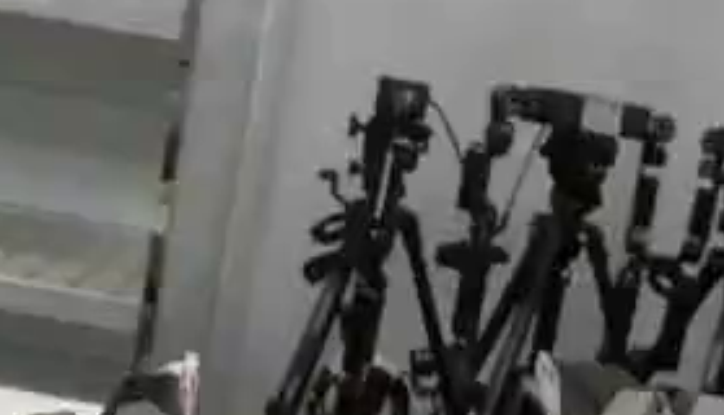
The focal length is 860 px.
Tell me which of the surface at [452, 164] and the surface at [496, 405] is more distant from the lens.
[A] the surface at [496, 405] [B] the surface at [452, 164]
B
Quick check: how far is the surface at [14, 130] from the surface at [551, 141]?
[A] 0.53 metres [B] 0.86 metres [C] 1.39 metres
B
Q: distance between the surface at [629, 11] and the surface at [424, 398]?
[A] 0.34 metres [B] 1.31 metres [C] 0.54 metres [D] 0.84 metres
D
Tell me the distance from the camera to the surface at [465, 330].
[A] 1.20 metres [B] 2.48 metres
A
